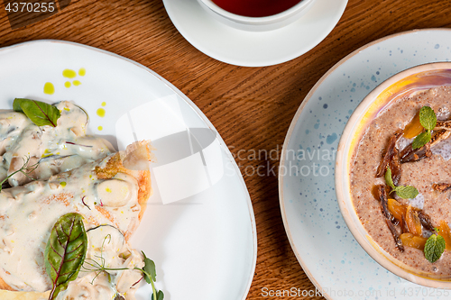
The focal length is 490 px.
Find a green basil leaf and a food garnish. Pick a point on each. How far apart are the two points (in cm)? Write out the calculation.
Green basil leaf: at (65, 251), depth ≈ 38.1 cm
Food garnish: at (37, 112), depth ≈ 39.0 cm
Difference in the image plane ≈ 11.2 cm
Depth difference = 39.0 - 38.1 = 0.9 cm
Distance = √(difference in the image plane² + depth difference²) = √(11.2² + 0.9²) = 11.2 cm
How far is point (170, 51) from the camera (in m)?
0.411
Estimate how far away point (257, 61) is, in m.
0.380
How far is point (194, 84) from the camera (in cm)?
41.4
